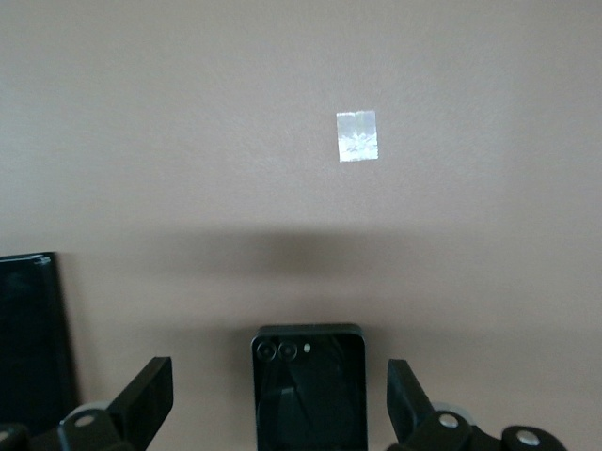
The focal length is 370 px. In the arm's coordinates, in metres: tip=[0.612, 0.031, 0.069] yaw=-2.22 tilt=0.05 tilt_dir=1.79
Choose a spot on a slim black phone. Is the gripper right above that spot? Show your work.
Slim black phone: at (308, 366)
Where the gripper would land: (292, 311)
Error right in the image ≈ 0.010 m
Error up in the image ≈ -0.028 m
Image right, in the arm's axes = (cos(yaw), sin(yaw)) = (cos(-2.22), sin(-2.22)) = (-0.605, -0.797)
Image up, in the arm's axes = (-sin(yaw), cos(yaw)) = (0.797, -0.605)
Move = error right · image right + error up · image up = 0.010 · (-0.605, -0.797) + (-0.028) · (0.797, -0.605) = (-0.028, 0.009) m
Goal = tip + move = (0.612, 0.031) + (-0.028, 0.009) = (0.584, 0.040) m
Distance to move = √((-0.028)² + 0.009²) = 0.029 m
Lined up (within 0.02 m)? 0.029 ≥ 0.02, so no
